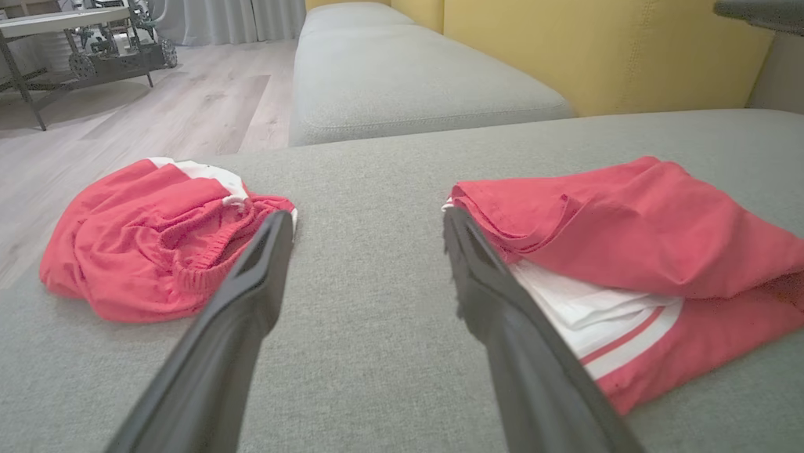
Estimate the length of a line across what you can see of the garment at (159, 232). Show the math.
Physical size ≈ 15.4 cm
Edges: (87, 301), (225, 171)
Apparent size = √((225 − 87)² + (301 − 171)²) = 190 px
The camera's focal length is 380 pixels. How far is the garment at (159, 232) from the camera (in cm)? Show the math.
Depth = focal length × physical size / apparent size = 380 × 15.4 / 190 = 30.8 cm
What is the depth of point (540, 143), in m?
0.460
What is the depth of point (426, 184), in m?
0.389
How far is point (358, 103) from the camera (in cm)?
72.8
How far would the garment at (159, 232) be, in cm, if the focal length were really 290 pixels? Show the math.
Depth = focal length × physical size / apparent size = 290 × 15.4 / 190 = 23.5 cm
